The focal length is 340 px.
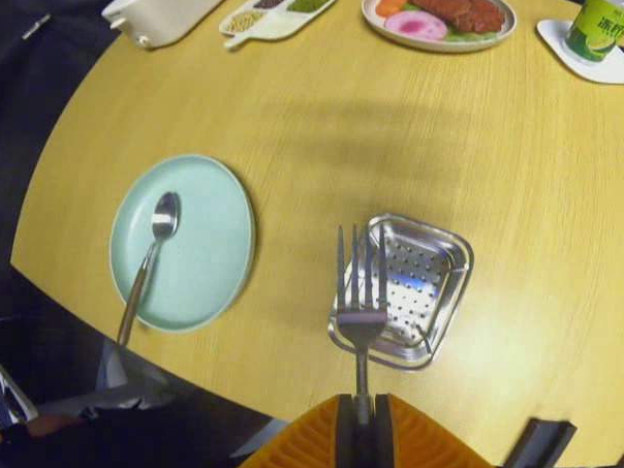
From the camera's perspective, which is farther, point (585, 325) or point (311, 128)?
point (311, 128)

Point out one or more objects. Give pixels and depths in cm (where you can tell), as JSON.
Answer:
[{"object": "perforated steel cutlery holder", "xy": [423, 285], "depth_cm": 27.9}, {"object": "pale green plate", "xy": [205, 263], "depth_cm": 35.7}, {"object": "metal spoon", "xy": [149, 259], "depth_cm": 37.5}, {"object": "round wooden table", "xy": [576, 223], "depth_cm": 25.2}, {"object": "metal fork", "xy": [362, 331], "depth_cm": 15.0}, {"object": "green bottle", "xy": [602, 17]}]

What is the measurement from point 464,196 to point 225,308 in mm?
261

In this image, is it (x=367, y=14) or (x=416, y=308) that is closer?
(x=416, y=308)

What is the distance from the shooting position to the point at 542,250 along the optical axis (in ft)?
0.85

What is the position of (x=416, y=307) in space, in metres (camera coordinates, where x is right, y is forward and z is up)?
(0.090, 0.278, -0.073)

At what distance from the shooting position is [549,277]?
0.25m

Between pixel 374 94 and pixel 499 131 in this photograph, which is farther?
pixel 374 94

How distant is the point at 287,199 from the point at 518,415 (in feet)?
1.11

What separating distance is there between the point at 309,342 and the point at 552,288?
23.9 centimetres

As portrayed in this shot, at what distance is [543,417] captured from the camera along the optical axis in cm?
22.0

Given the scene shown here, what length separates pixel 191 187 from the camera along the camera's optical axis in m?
0.38

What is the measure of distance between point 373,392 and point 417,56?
0.43 metres

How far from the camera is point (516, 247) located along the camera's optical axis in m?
0.27

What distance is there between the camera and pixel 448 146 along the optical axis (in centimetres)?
30.8

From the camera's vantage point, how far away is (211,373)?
1.109 feet

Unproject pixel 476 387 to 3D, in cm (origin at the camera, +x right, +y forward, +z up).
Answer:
(14.6, 25.1, -16.0)

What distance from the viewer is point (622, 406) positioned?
7.41 inches
